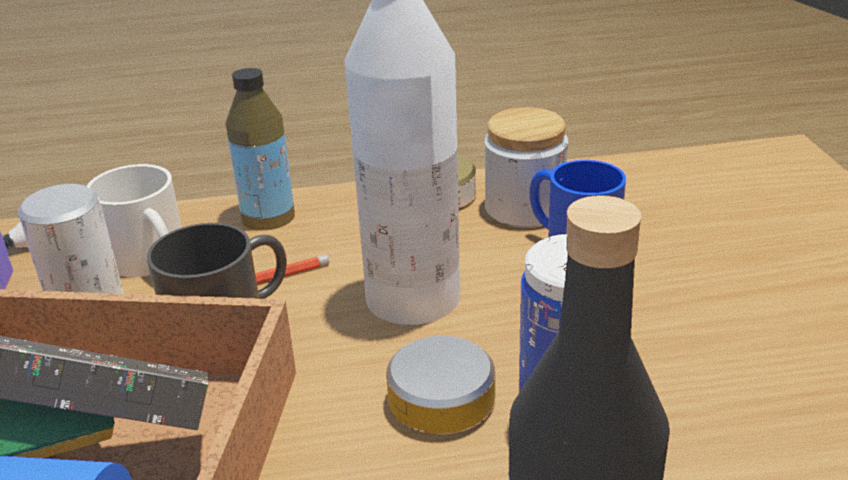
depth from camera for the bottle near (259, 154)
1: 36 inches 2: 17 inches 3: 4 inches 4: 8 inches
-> 1: 36 inches
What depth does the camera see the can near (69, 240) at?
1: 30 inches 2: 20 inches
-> 1: 30 inches
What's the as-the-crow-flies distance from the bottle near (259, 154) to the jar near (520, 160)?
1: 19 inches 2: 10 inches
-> 2: 10 inches
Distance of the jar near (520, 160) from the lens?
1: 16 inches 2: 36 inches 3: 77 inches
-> 2: 36 inches
